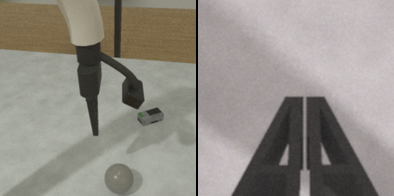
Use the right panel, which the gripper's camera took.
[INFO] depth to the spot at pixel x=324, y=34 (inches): 10.1
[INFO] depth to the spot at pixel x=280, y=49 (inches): 10.3
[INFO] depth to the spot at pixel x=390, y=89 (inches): 10.8
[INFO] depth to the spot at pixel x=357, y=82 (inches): 10.8
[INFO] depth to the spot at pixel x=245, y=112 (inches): 11.3
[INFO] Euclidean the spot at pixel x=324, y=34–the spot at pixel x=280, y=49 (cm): 2.9
